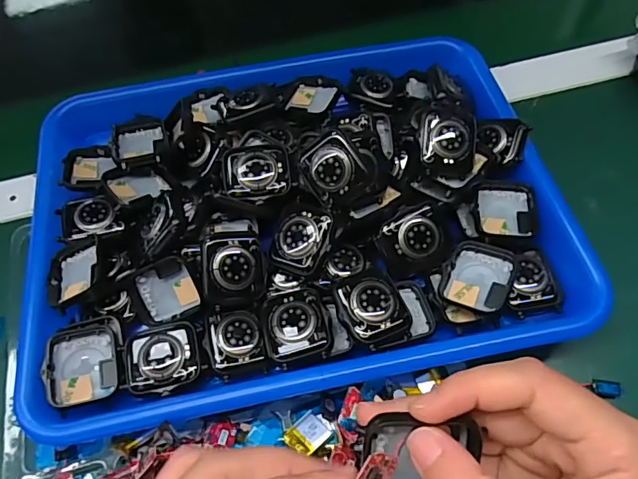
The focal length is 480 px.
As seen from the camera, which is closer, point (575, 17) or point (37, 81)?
point (575, 17)

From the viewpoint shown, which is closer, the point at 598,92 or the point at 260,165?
the point at 260,165

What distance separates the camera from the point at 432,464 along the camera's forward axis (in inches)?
6.43

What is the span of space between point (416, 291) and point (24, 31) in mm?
1958

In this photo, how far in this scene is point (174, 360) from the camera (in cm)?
25.6

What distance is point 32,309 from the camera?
10.54 inches

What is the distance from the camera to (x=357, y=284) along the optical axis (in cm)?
27.2

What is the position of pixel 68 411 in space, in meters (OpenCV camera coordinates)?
(-0.133, 0.091, 0.250)

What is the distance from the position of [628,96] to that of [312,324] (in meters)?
0.322

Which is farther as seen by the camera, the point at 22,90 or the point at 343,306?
the point at 22,90

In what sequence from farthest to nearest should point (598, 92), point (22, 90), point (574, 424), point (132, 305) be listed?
point (22, 90) → point (598, 92) → point (132, 305) → point (574, 424)

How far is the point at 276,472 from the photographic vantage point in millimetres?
171

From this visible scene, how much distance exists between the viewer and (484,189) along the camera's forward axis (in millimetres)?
313

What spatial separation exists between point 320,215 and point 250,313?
0.230 feet

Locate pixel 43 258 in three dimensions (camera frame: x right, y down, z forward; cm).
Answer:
(-16.7, 1.2, 28.4)

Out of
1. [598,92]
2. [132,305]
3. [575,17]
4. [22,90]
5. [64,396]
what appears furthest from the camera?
[22,90]

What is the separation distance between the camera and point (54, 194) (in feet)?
1.024

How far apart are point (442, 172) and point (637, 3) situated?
79.3 cm

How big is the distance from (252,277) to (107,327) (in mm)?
88

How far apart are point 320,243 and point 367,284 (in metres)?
0.035

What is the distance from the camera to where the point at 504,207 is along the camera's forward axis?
308 millimetres

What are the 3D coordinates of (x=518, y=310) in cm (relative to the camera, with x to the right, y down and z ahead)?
(11.4, 4.1, 27.8)

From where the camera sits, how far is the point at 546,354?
11.68 inches
